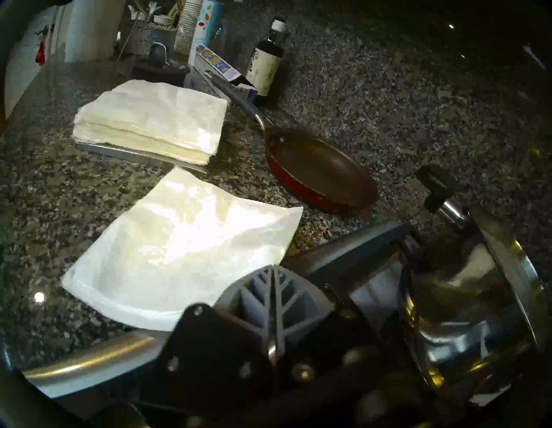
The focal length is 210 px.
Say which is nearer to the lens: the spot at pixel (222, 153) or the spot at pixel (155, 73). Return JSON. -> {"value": "spot at pixel (222, 153)"}
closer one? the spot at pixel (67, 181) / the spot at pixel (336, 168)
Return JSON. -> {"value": "spot at pixel (67, 181)"}
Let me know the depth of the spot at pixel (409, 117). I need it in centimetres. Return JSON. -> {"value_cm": 35.4}
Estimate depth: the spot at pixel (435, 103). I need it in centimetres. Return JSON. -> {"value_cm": 31.4}
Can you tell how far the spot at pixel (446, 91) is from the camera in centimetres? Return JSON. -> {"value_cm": 29.4}
